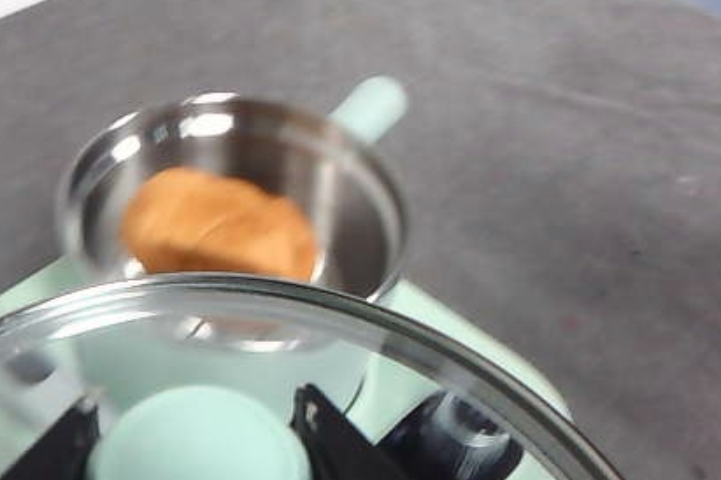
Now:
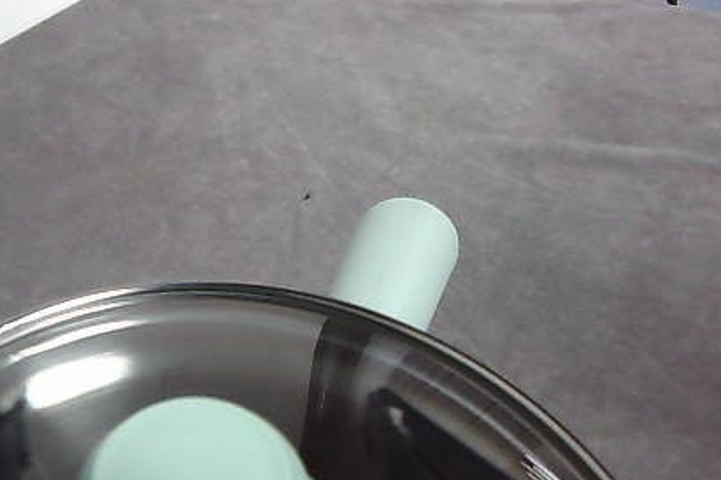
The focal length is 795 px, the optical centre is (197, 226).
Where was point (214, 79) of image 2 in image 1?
[309, 2]
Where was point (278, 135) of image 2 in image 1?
[344, 48]
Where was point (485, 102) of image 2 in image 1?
[501, 50]
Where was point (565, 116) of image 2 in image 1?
[555, 69]
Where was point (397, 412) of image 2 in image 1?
on the gripper
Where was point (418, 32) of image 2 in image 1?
out of view
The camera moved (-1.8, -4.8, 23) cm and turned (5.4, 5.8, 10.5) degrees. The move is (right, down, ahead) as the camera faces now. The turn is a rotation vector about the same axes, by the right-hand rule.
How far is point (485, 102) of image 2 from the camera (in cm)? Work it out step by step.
Match in image 1: (501, 50)
Lens distortion: small
With the camera's turn undone = (501, 50) rotated by (-5.4, -5.8, -10.5) degrees = (379, 89)
Parallax in x = 379 − 485 = -106 px
Pixels from centre = 379 − 197 = 182 px
Depth = (focal length × move right − pixels from centre × move ahead) / parallax = (795 × (-1.8) − 182 × 23) / (-106) = (-1431 − 4186) / (-106) = -5617 / (-106) = 53.0 cm
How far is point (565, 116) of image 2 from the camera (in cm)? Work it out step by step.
Match in image 1: (555, 69)
Lens distortion: small
With the camera's turn undone = (555, 69) rotated by (-5.4, -5.8, -10.5) degrees = (432, 98)
Parallax in x = 432 − 565 = -133 px
Pixels from centre = 432 − 197 = 235 px
Depth = (focal length × move right − pixels from centre × move ahead) / parallax = (795 × (-1.8) − 235 × 23) / (-133) = (-1431 − 5405) / (-133) = -6836 / (-133) = 51.4 cm
